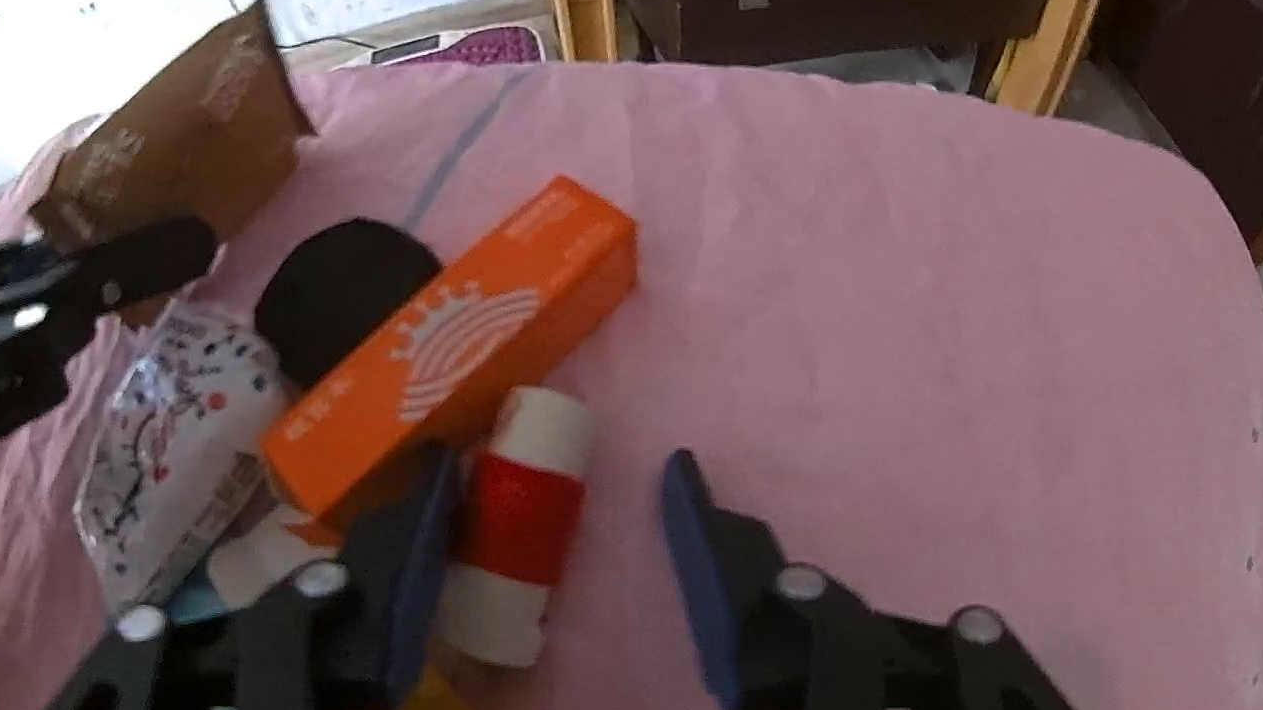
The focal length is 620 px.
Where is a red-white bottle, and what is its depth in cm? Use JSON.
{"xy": [524, 521], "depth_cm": 10.6}
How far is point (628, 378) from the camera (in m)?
0.135
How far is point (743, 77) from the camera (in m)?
0.176
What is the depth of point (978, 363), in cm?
12.2
